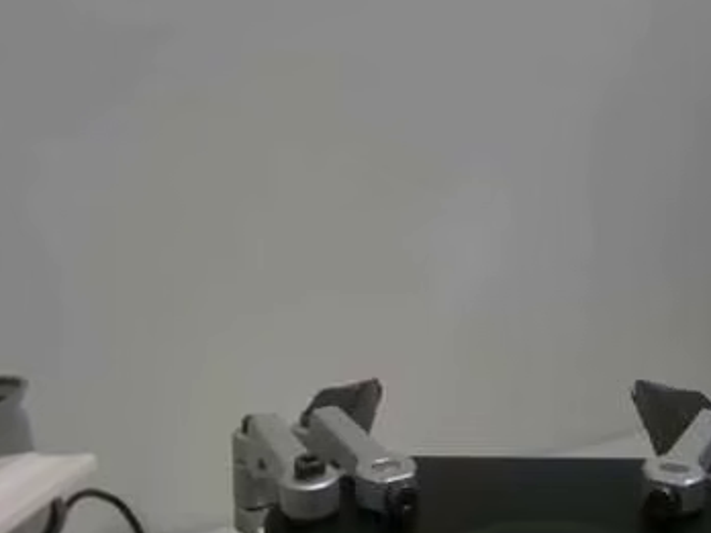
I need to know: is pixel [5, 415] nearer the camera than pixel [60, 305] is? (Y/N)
Y
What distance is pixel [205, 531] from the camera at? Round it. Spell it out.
Twenty-six inches
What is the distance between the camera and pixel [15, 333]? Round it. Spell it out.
Twenty-seven inches
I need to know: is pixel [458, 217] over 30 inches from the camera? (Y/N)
N
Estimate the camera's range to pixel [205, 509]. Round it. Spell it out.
Twenty-seven inches
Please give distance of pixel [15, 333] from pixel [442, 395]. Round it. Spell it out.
Sixteen inches
